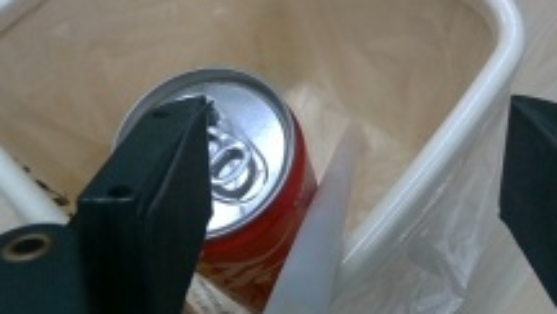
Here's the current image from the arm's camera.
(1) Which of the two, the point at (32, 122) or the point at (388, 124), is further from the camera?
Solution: the point at (388, 124)
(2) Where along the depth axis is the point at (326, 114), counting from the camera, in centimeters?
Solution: ~32.8 centimetres
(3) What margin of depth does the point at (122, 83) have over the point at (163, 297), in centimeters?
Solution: ~18.7 centimetres
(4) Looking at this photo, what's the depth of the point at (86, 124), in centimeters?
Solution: ~26.1 centimetres
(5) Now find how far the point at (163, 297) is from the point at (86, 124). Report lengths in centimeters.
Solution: ~19.8 centimetres
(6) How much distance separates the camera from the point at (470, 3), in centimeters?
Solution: ~18.9 centimetres
